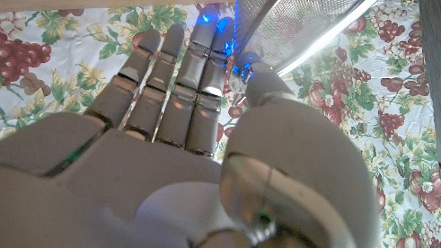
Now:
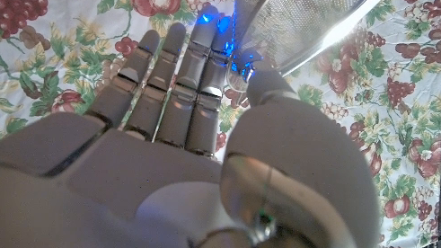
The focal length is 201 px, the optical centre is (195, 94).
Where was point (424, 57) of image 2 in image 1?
[408, 91]
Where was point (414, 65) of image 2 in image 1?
[400, 97]
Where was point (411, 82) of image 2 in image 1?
[400, 114]
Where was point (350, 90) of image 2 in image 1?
[345, 124]
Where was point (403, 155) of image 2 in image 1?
[405, 188]
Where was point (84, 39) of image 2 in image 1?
[85, 83]
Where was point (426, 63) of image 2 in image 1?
[410, 95]
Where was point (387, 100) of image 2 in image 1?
[381, 132]
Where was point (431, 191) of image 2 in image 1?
[439, 226]
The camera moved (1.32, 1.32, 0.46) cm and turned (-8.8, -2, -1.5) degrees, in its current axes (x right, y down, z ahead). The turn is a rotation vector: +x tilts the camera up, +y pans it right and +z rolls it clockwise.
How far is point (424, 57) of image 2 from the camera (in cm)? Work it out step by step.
Match in image 1: (408, 91)
Lens distortion: small
With the camera's turn undone = (408, 91) rotated by (8.8, 2, 1.5) degrees = (427, 65)
Disparity in y = 65 - 57 = 8 px, too small to triangulate
Estimated depth ≈ 57.0 cm
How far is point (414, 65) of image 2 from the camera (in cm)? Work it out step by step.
Match in image 1: (400, 97)
Lens distortion: small
With the camera's turn undone = (400, 97) rotated by (8.8, 2, 1.5) degrees = (417, 71)
Disparity in y = 71 - 65 = 6 px, too small to triangulate
Estimated depth ≈ 57.2 cm
